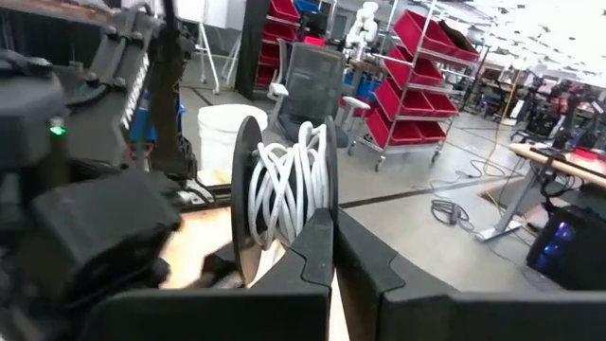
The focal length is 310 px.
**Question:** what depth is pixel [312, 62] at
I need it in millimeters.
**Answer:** 2354

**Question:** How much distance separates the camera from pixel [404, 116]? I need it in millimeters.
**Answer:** 3094

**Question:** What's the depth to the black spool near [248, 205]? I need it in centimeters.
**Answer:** 11.2

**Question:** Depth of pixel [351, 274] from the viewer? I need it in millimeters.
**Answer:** 79

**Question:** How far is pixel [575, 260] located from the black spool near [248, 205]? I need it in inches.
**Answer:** 108.1

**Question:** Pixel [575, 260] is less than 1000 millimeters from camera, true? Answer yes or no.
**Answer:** no

